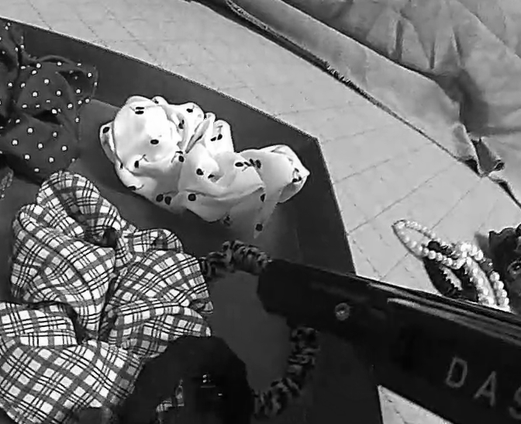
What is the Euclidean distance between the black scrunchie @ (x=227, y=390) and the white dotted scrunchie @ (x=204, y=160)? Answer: 9.6 centimetres
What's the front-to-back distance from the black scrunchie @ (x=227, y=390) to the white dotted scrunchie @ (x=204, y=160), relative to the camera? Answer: 5.9 centimetres
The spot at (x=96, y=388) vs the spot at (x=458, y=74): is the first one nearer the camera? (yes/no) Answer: yes
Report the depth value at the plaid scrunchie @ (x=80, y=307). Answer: 12.9 centimetres
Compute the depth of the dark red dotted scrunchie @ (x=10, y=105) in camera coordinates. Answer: 17.9 centimetres
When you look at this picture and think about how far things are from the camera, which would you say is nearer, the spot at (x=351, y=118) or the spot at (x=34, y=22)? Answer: the spot at (x=34, y=22)
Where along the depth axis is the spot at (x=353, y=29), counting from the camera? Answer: 53.7 centimetres
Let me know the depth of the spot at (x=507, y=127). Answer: 62.9 centimetres
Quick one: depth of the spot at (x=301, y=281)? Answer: 15.0 centimetres
